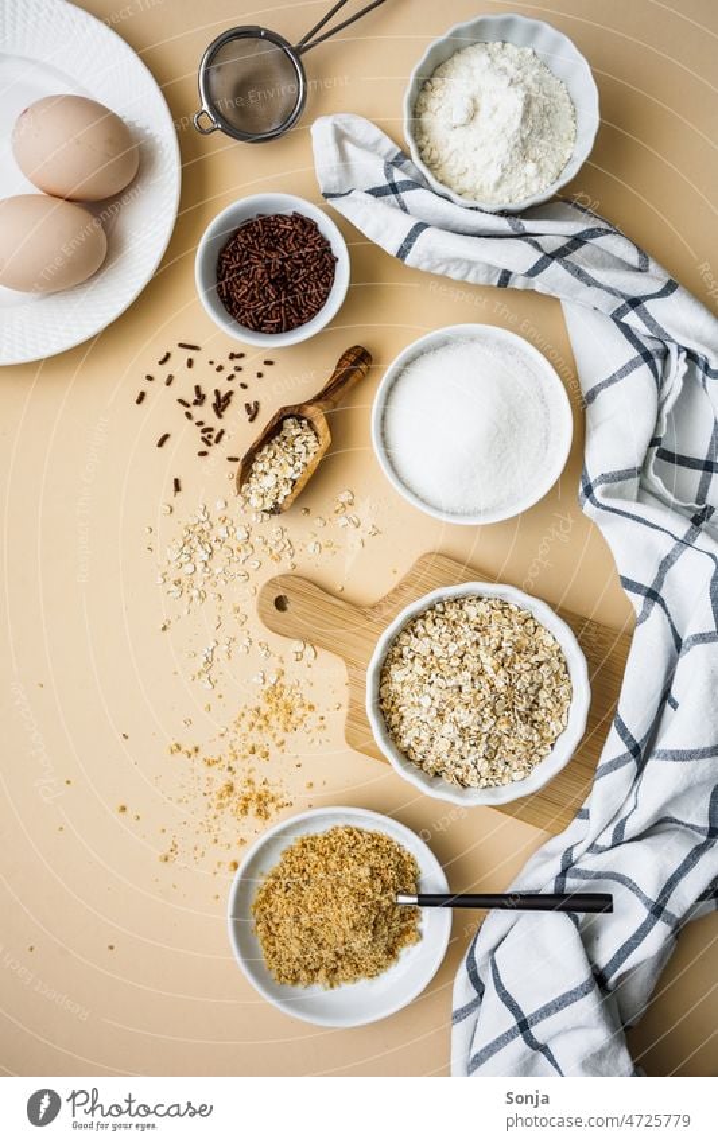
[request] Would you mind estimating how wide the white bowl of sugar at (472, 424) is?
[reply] 0.092m
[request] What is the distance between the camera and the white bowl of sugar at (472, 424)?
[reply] 0.578m
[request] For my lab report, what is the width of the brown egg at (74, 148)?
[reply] 0.047m
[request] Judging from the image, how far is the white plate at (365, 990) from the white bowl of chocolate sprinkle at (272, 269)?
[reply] 0.339m
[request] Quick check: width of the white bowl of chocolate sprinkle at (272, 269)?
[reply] 0.072m
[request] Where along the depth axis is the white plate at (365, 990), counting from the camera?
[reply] 0.599m
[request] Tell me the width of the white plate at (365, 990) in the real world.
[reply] 0.103m
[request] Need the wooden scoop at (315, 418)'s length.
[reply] 0.090m
